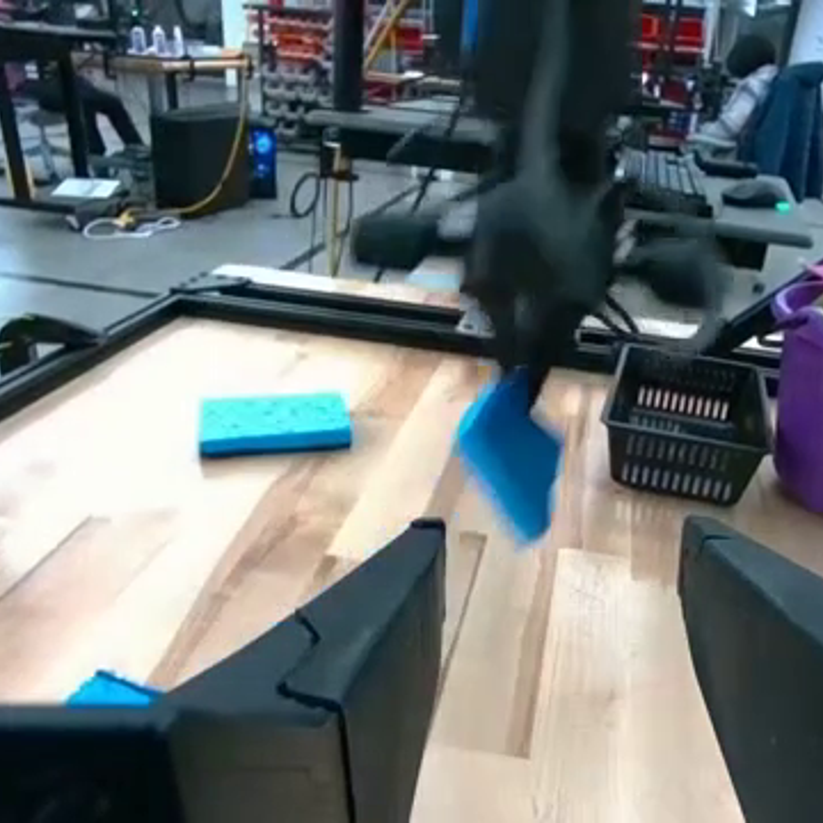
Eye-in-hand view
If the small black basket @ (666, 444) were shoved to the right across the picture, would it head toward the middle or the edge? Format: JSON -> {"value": "the edge"}
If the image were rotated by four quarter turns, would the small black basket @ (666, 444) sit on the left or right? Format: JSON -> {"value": "right"}
